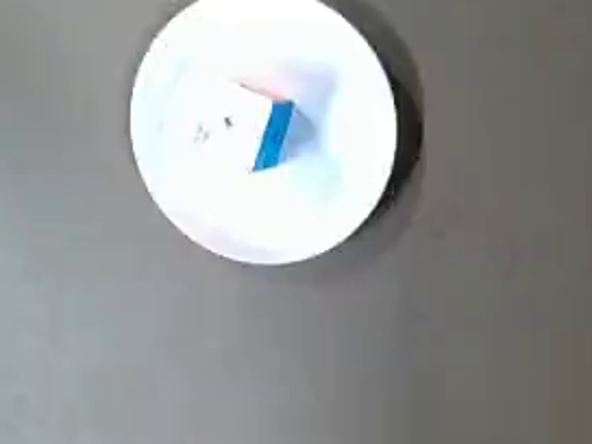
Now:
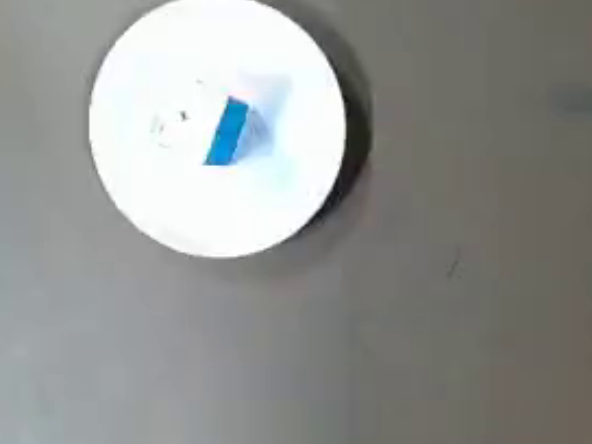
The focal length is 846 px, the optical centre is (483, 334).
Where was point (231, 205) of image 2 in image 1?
[280, 207]
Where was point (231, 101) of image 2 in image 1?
[276, 104]
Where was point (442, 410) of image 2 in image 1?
[502, 412]
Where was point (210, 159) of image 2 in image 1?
[257, 165]
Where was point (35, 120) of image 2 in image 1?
[75, 120]
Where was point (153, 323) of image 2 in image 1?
[205, 327]
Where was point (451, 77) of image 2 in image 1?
[508, 65]
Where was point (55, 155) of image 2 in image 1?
[97, 156]
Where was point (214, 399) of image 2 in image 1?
[269, 402]
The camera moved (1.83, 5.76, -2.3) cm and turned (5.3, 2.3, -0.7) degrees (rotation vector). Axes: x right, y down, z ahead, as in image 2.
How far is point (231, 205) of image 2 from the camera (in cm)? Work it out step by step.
In image 1: (280, 207)
Lens distortion: small
With the camera's turn undone = (280, 207) rotated by (-5.3, -2.3, 0.7) degrees = (247, 283)
Disparity in y = 283 - 205 = 78 px
Pixels from centre = 283 - 334 = -51 px
Depth = (focal length * move down - pixels from centre * move ahead) / disparity = (846 * 5.76 - (-51) * (-2.3)) / 78 = (4872.96 - 117.3) / 78 = 4755.66 / 78 = 61.0 cm
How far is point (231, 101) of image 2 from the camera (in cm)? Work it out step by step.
In image 1: (276, 104)
Lens distortion: small
With the camera's turn undone = (276, 104) rotated by (-5.3, -2.3, 0.7) degrees = (247, 182)
Disparity in y = 182 - 101 = 81 px
Pixels from centre = 182 - 334 = -152 px
Depth = (focal length * move down - pixels from centre * move ahead) / disparity = (846 * 5.76 - (-152) * (-2.3)) / 81 = (4872.96 - 349.6) / 81 = 4523.36 / 81 = 55.8 cm
